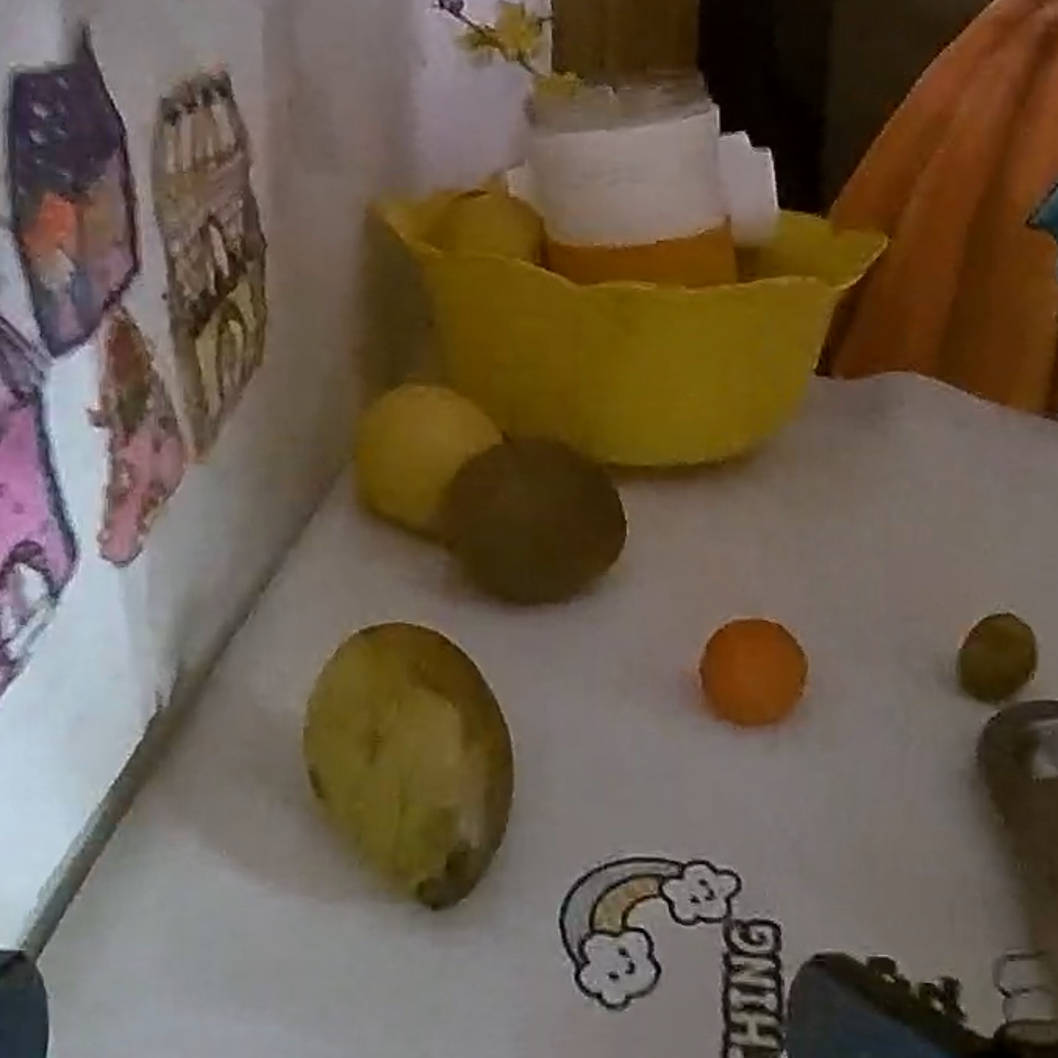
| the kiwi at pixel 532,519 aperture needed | 0.06 metres. |
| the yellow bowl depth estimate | 0.43 metres. |
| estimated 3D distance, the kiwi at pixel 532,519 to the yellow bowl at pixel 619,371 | 0.09 metres. |
